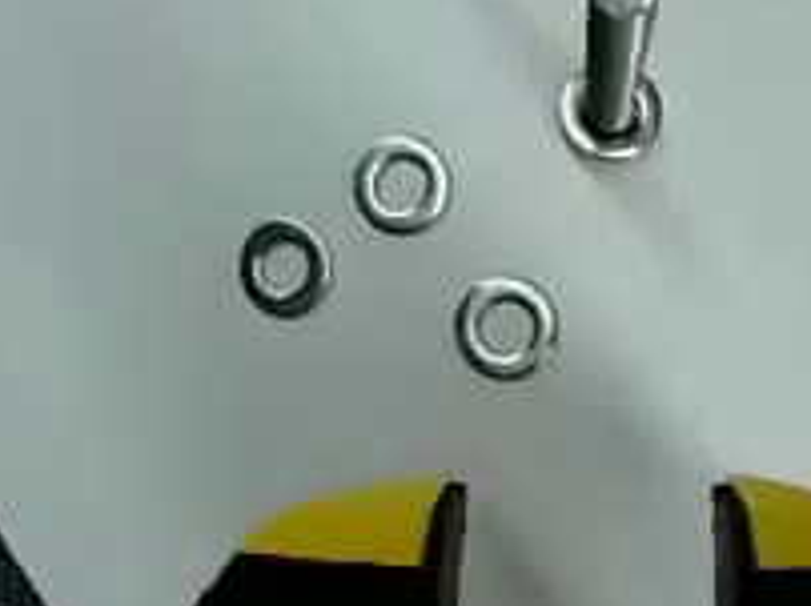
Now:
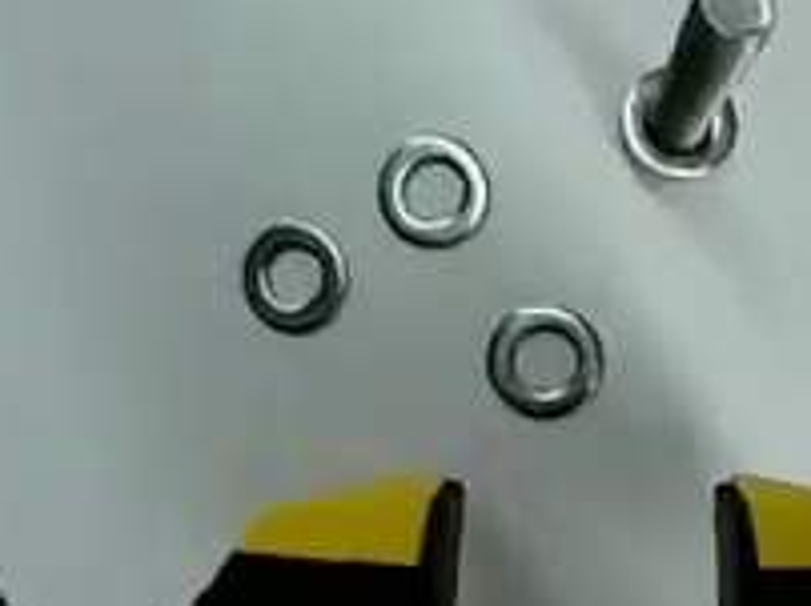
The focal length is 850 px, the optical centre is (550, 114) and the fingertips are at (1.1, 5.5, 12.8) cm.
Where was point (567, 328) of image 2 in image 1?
[524, 298]
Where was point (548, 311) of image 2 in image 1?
[506, 283]
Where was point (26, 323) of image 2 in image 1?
[44, 326]
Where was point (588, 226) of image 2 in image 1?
[535, 208]
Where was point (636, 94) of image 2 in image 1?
[571, 89]
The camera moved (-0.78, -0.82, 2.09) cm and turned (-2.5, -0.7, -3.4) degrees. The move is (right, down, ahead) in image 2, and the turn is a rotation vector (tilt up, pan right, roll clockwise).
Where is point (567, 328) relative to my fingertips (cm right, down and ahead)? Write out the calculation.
Same point in image 1: (524, 298)
Lens distortion: small
With the camera's turn undone = (524, 298) rotated by (2.5, 0.7, 3.4) degrees = (525, 258)
Disparity in y = 258 - 328 = -70 px
Pixels from centre = 258 - 114 = 144 px
Depth = (focal length * move down - pixels from centre * move ahead) / disparity = (850 * (-0.82) - 144 * 2.09) / (-70) = (-697 - 300.96) / (-70) = -997.96 / (-70) = 14.3 cm
Right of the camera = (x - centre x) * depth / focal length = (567 - 550) * 14.3 / 850 = 0.3 cm
Down from the camera = (y - centre y) * depth / focal length = (328 - 114) * 14.3 / 850 = 3.6 cm
Offset = (right, down, depth) - fingertips = (0.3, 3.6, 14.3) - (1.1, 5.5, 12.8) = (-0.8, -1.9, 1.5) cm
Between the fingers? no
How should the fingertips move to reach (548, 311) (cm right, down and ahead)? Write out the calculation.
Same point in image 1: (506, 283)
Lens distortion: small
With the camera's turn undone = (506, 283) rotated by (2.5, 0.7, 3.4) degrees = (508, 242)
Disparity in y = 242 - 311 = -69 px
Pixels from centre = 242 - 114 = 128 px
Depth = (focal length * move down - pixels from centre * move ahead) / disparity = (850 * (-0.82) - 128 * 2.09) / (-69) = (-697 - 267.52) / (-69) = -964.52 / (-69) = 14.0 cm
Right of the camera = (x - centre x) * depth / focal length = (548 - 550) * 14.0 / 850 = 0.0 cm
Down from the camera = (y - centre y) * depth / focal length = (311 - 114) * 14.0 / 850 = 3.2 cm
Offset = (right, down, depth) - fingertips = (0.0, 3.2, 14.0) - (1.1, 5.5, 12.8) = (-1.1, -2.3, 1.2) cm
Between the fingers? no
